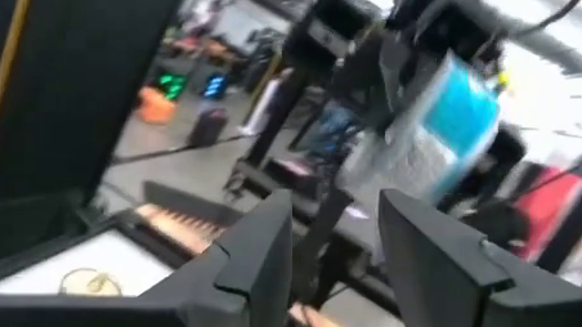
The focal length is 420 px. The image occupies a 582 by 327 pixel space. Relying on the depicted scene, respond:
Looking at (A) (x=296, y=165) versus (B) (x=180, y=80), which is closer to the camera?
(A) (x=296, y=165)

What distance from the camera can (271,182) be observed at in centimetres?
125.4

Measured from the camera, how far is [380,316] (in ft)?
3.914

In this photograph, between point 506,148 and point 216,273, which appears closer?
point 216,273

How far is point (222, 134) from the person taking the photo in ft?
17.070

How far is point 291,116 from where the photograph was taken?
50.06 inches

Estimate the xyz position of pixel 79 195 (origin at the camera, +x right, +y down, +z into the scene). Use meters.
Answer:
(-0.729, 0.108, 1.445)

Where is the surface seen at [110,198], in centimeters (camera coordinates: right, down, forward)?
(-125.3, 24.3, 291.3)

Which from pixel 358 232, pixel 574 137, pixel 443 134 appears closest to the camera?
pixel 443 134

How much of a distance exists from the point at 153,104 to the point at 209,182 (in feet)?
4.912

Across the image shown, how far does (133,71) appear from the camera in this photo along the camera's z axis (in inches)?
74.25

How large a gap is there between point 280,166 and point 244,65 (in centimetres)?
433.4

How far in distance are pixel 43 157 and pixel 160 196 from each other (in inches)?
60.78

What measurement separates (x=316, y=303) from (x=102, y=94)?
131.1 cm

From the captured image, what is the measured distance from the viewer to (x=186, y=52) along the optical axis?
5461 mm

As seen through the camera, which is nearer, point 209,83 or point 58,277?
point 58,277

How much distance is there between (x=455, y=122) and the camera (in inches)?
8.20

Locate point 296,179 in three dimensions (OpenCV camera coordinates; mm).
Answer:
(18, 47, 1266)

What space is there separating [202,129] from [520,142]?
4.773m

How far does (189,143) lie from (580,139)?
13.485 feet

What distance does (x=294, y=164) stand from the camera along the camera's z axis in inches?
51.60

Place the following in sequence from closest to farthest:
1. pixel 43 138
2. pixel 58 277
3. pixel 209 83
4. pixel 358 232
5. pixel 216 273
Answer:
pixel 216 273 → pixel 58 277 → pixel 358 232 → pixel 43 138 → pixel 209 83

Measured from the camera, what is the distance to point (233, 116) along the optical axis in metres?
5.527
